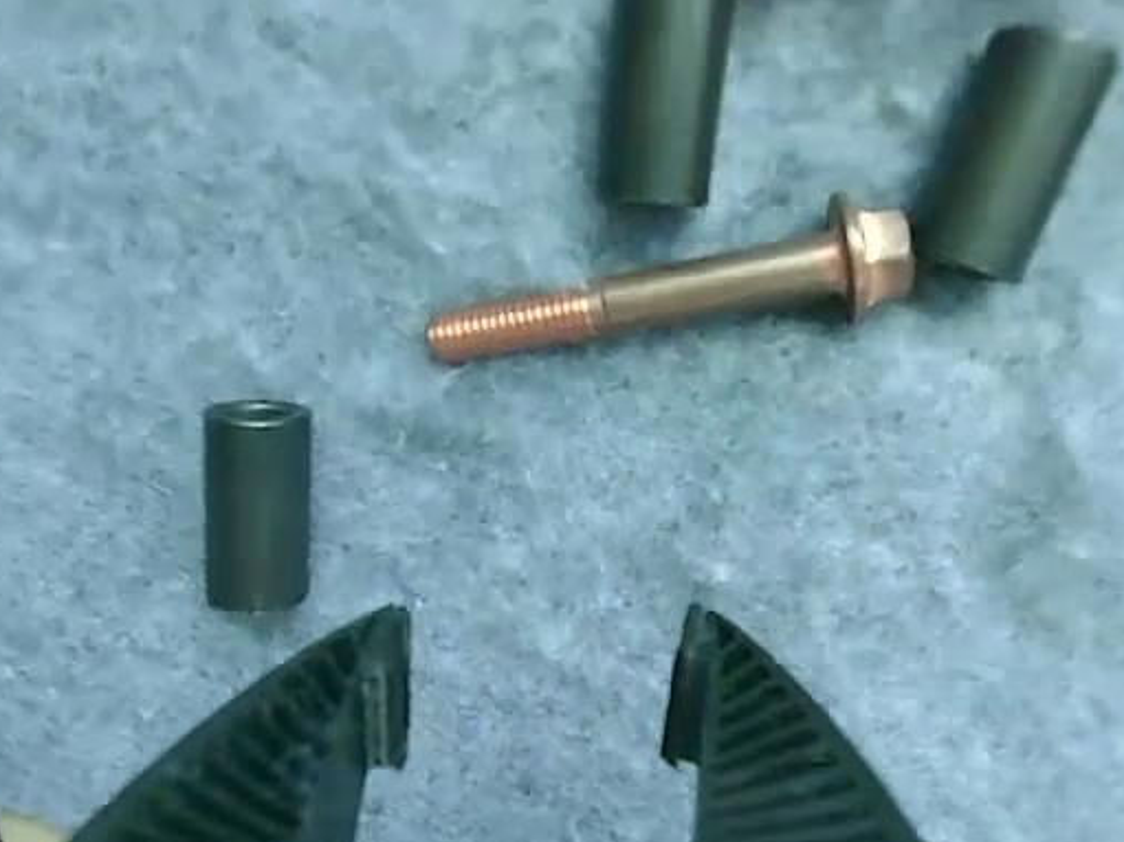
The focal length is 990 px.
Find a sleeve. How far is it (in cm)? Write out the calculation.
Location: (258, 504)
Opposite edges: (205, 506), (311, 506)
Span in the image = 311 − 205 = 106 px
Physical span ≈ 1.8 cm
Depth = focal length × physical span / span in the image = 990 × 1.8 / 106 = 16.8 cm
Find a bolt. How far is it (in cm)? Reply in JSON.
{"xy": [669, 297], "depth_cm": 15.6}
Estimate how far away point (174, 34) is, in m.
0.165
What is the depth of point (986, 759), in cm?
17.4
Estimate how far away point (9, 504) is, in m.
0.186
